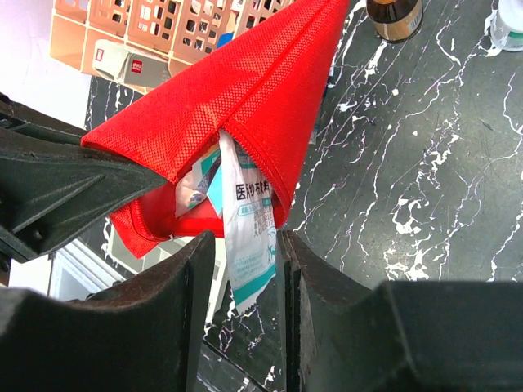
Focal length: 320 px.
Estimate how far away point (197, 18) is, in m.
0.374
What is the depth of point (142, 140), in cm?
13.7
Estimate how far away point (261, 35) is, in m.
0.141
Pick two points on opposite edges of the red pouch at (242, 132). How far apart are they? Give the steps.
Actual span ≈ 8.6 cm
Endpoints: (198, 61), (290, 208)
Span in the image = √((290 − 198)² + (208 − 61)²) = 173 px
